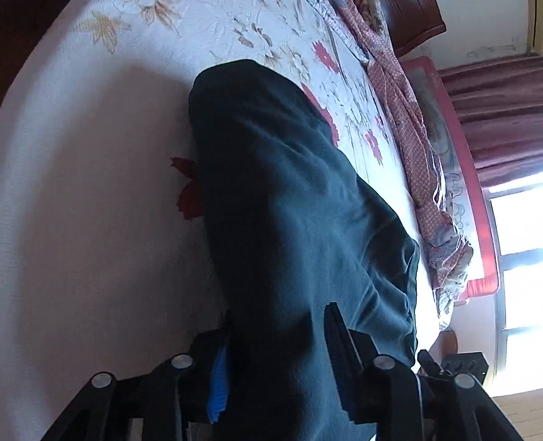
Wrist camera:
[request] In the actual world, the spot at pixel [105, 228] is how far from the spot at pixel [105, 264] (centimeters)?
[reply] 1.4 centimeters
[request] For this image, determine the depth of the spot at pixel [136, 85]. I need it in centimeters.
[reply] 11.5 centimeters
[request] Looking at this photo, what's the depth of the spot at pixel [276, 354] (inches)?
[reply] 3.7 inches
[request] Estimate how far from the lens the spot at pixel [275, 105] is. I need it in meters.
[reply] 0.145 meters
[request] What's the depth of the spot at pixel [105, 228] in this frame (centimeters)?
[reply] 9.4 centimeters
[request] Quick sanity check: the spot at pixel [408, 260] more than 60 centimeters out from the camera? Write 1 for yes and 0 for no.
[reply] 0
